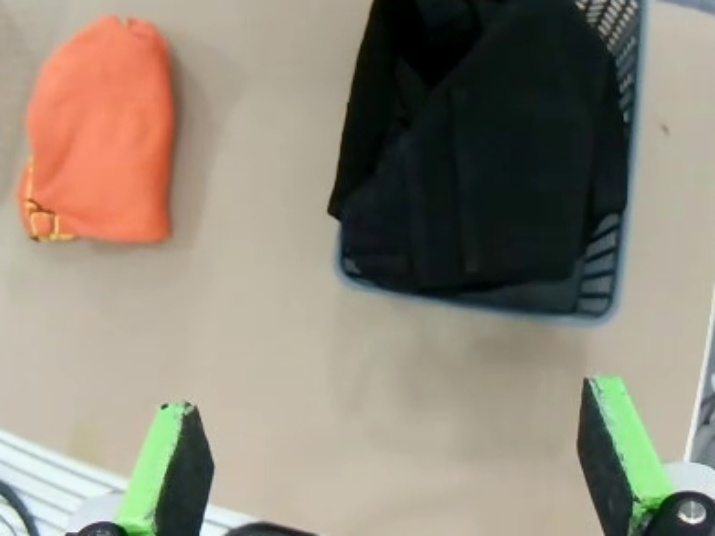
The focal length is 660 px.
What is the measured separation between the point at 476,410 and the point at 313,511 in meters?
0.186

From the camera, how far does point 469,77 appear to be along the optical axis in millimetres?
427

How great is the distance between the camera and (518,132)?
440mm

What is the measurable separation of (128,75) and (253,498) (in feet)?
1.431

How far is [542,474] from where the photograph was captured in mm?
590

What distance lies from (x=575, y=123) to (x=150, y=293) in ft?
1.460

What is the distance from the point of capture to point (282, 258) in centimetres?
64.8

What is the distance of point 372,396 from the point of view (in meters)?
0.622

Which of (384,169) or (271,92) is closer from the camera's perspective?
(384,169)

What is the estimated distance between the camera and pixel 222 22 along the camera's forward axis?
2.245 ft

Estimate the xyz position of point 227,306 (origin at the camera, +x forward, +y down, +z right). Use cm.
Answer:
(65.1, 3.8, -12.9)

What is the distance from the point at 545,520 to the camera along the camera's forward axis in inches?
23.04

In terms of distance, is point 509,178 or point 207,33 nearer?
point 509,178

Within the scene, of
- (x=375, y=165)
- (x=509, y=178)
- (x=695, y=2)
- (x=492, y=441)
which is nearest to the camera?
(x=509, y=178)

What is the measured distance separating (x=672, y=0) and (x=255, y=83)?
1.252m

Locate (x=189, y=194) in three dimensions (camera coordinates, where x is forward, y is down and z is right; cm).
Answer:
(66.9, -7.4, -17.4)

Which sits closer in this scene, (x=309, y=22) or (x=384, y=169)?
(x=384, y=169)

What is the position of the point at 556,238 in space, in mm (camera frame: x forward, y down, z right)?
(449, -20, 138)

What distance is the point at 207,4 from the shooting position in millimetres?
690

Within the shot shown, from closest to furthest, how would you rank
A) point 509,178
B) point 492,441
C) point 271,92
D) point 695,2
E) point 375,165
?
point 509,178
point 375,165
point 492,441
point 271,92
point 695,2

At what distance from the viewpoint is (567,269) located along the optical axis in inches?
17.89

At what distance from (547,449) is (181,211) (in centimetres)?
43.0

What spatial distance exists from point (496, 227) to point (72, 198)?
0.432 meters
